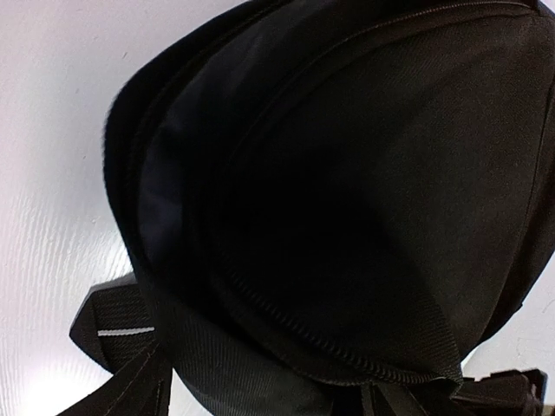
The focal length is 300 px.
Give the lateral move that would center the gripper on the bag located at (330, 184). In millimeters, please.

29mm right.

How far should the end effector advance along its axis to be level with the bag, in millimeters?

68mm from the fingertips.

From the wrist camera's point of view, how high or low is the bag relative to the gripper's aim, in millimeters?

Estimate: 35mm up.

